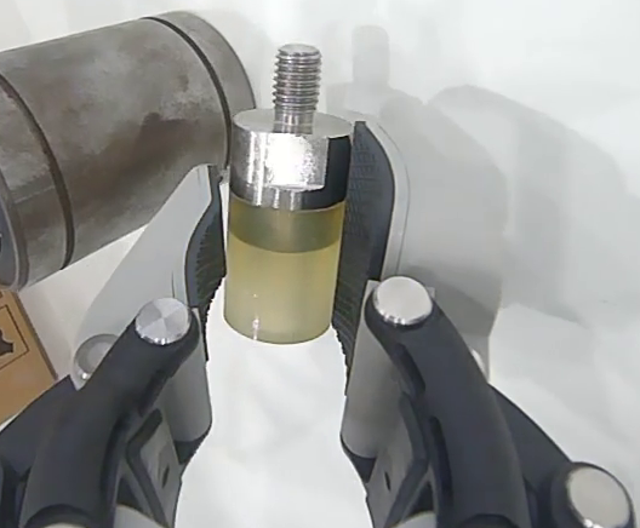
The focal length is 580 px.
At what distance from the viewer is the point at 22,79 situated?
11.3 centimetres

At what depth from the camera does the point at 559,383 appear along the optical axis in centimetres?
13.8

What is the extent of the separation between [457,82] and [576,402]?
0.073 m

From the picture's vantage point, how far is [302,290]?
0.123 metres

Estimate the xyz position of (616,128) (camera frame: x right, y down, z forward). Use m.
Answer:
(0.052, -0.022, 0.102)

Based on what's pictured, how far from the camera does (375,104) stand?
0.434ft

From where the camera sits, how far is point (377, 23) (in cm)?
11.8

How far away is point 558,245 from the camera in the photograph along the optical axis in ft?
0.395

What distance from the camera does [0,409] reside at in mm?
339

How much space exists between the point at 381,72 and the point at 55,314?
0.264 m

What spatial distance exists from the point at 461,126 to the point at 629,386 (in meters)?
0.061

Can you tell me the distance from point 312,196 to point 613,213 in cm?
5.5

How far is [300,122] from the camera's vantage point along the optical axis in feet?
0.365

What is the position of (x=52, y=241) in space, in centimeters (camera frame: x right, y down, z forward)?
(-5.6, -0.3, 12.2)

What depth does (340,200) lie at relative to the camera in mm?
117

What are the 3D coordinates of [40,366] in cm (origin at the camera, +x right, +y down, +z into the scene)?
(-16.4, 6.3, 35.5)
